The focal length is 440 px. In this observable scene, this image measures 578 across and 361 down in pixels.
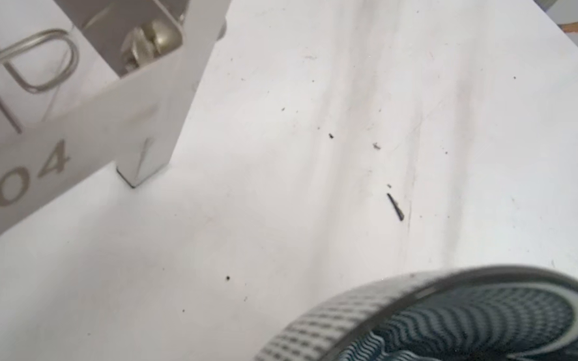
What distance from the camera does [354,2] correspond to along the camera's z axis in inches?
10.86

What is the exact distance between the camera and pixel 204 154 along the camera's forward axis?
0.584 ft

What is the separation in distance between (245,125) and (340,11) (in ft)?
0.342

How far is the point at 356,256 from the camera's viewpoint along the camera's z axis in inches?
7.51

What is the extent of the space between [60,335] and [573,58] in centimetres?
37.5

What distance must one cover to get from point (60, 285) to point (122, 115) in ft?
0.203

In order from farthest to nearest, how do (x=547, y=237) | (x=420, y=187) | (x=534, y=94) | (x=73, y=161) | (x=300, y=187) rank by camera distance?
1. (x=534, y=94)
2. (x=547, y=237)
3. (x=420, y=187)
4. (x=300, y=187)
5. (x=73, y=161)

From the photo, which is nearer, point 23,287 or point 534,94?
point 23,287

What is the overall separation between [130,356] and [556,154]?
271 millimetres

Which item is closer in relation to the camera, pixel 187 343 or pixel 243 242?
pixel 187 343

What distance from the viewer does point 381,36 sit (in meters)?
0.273

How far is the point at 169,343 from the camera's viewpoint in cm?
13.5

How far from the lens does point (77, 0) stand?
120 millimetres

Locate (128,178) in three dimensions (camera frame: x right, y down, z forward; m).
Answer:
(-0.059, -0.001, 0.152)

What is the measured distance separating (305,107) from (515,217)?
0.403 feet

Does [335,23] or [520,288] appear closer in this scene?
[520,288]

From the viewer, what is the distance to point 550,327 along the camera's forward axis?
0.365ft

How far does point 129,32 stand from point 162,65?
0.020 m

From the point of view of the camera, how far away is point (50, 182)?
9.3cm

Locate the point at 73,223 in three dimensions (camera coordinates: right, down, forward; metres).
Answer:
(-0.074, 0.013, 0.138)

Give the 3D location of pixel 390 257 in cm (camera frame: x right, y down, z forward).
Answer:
(4.1, 3.2, 19.9)

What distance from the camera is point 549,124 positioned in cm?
31.0

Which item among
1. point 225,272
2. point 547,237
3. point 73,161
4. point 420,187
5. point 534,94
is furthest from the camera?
point 534,94
